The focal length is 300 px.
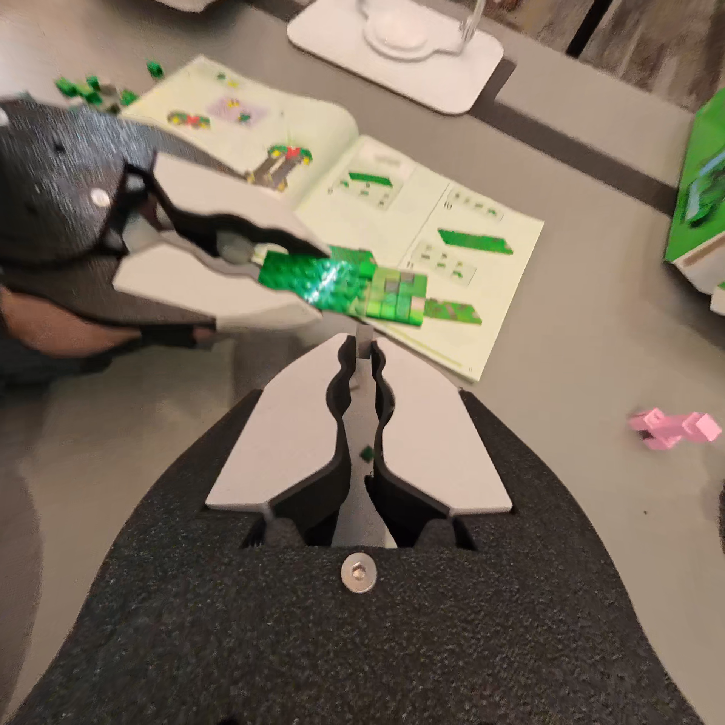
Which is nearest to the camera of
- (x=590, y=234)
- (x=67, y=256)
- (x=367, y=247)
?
(x=67, y=256)

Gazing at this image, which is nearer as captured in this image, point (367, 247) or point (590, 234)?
point (367, 247)

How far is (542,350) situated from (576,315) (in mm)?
50

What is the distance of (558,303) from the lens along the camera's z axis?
0.856 feet

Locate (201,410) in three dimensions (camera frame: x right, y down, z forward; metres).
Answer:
(-0.107, 0.032, 0.202)

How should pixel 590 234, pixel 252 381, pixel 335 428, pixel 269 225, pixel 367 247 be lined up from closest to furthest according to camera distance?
pixel 335 428, pixel 269 225, pixel 252 381, pixel 367 247, pixel 590 234

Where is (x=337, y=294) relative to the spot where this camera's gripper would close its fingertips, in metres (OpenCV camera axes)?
(-0.015, -0.029, 0.031)

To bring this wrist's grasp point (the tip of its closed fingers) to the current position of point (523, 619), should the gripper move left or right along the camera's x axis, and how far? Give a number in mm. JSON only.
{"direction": "right", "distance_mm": 23}

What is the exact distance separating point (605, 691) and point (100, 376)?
264 mm

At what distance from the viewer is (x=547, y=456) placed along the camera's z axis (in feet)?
0.709

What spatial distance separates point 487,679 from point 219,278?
0.514 feet

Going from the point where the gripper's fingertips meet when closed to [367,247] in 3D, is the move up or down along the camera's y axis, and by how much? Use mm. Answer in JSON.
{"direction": "up", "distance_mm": 87}

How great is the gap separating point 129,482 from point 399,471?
0.194m

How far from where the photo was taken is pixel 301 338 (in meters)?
0.227

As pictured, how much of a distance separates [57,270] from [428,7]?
539mm

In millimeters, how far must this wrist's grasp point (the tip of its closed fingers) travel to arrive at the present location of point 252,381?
105

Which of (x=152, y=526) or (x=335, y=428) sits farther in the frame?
(x=335, y=428)

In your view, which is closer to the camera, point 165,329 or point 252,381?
point 165,329

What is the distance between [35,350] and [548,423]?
1.033 ft

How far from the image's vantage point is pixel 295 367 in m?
0.105

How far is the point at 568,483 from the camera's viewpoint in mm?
211

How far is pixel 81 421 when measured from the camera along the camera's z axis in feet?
0.630

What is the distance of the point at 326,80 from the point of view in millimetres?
325

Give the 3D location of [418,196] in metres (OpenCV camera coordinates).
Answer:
(0.052, -0.154, 0.282)

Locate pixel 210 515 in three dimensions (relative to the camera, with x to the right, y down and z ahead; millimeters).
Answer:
(-31, 31, 61)

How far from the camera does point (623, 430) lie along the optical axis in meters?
0.228

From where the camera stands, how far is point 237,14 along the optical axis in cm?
34.7
